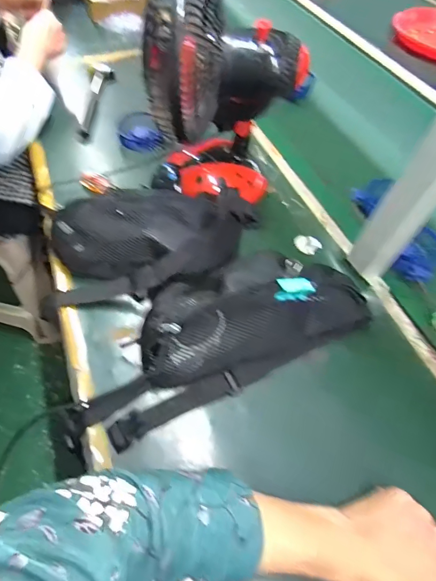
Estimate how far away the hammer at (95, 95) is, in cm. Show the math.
Edges: (104, 64), (87, 142)
Physical span parallel to the image plane ≈ 16.8 cm
Span in pixels = √((104 - 87)² + (142 - 64)²) = 80 px
Focal length ≈ 390 px
Distance from the camera = focal length · physical span / span in pixels = 390 · 16.8 / 80 = 81.9 cm
